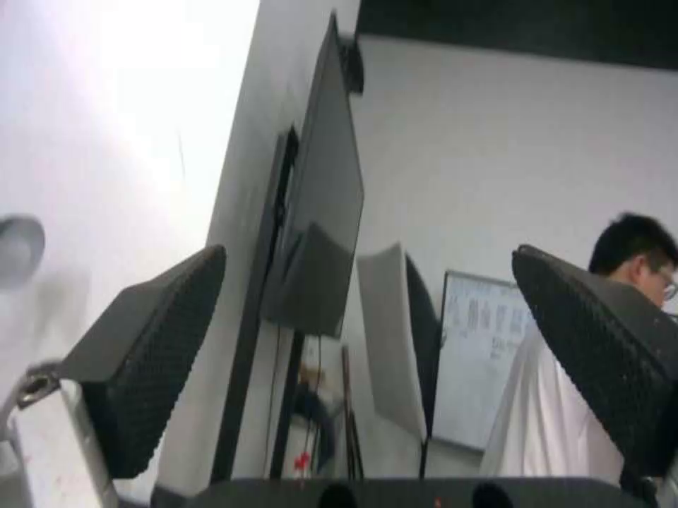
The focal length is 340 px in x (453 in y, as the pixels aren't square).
What's the z-distance of the surface at [494, 197] from the camera? (Unit: feet)
8.5
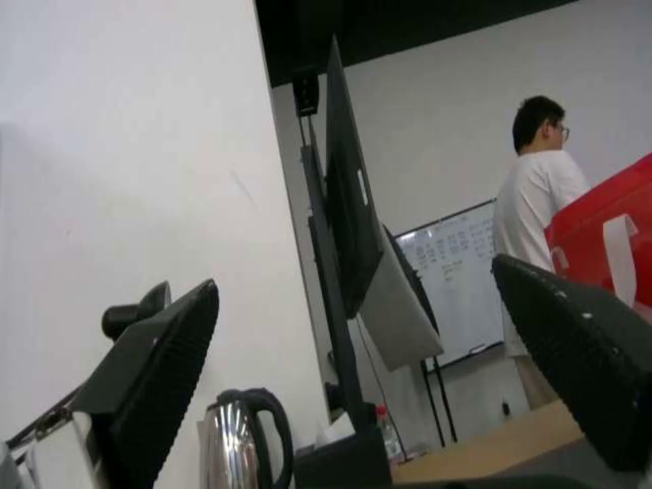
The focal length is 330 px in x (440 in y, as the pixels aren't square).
What's the z-distance of the surface at [321, 401] from the camera? (Unit: feet)
2.9
